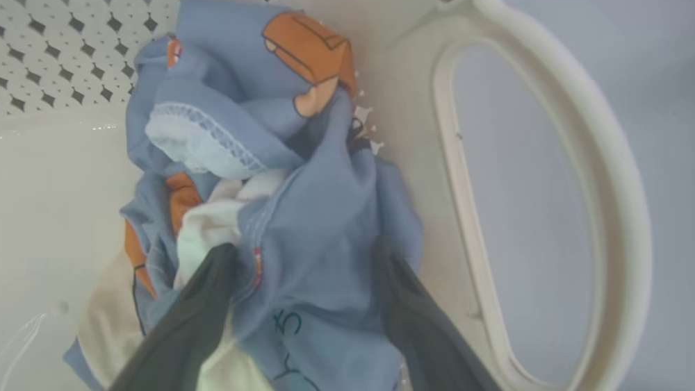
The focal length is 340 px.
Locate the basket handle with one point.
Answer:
(606, 176)

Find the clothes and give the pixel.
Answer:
(299, 176)

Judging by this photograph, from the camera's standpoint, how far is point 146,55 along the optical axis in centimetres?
14.4

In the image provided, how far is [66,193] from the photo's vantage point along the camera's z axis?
0.542 feet

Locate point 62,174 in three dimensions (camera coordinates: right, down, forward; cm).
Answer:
(-14.9, -1.1, 16.5)

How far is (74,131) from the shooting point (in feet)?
0.55

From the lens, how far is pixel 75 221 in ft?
0.55

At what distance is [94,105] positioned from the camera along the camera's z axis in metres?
0.17

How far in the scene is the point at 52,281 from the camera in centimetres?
16.0

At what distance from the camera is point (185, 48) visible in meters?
0.11

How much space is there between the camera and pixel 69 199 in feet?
0.54
